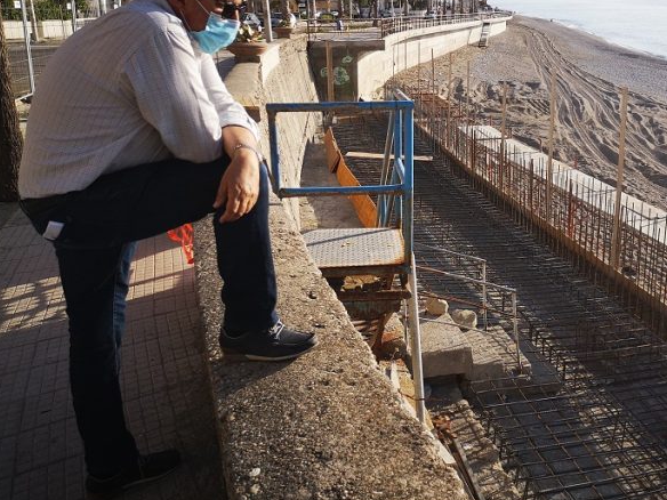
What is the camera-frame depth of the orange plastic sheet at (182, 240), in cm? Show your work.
Edges: (177, 227), (193, 264)
True size across the line of sight: about 29.2 cm
Size in the image = sqrt((193 - 177)^2 + (264 - 227)^2) = 40 px
Focal length: about 650 px
Distance = focal length * true size / size in the image = 650 * 29.2 / 40 = 474.5 cm
